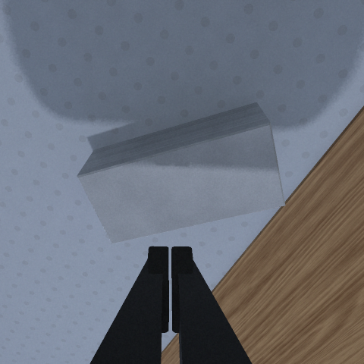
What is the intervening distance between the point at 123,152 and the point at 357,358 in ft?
0.96

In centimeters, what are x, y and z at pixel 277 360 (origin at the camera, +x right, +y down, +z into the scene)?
(9.2, 17.2, 31.0)

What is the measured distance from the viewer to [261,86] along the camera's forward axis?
0.616 feet

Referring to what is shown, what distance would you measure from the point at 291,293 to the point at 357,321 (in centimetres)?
6.8

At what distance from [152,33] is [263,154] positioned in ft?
0.29

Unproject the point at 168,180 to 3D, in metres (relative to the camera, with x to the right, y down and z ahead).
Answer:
(-0.007, -0.001, 0.175)

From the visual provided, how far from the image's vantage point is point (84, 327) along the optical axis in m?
0.30

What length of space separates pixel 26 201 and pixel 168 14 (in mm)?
162

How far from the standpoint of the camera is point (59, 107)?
195 millimetres

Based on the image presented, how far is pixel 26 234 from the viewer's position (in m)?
0.25

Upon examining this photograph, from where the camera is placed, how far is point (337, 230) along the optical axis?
0.765 ft

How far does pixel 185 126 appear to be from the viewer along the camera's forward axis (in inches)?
7.57

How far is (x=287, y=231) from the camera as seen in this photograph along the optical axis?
235 mm

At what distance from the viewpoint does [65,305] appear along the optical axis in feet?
0.94

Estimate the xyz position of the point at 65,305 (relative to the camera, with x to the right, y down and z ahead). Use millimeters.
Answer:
(-108, 114, 285)

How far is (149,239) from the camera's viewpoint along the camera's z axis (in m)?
0.24
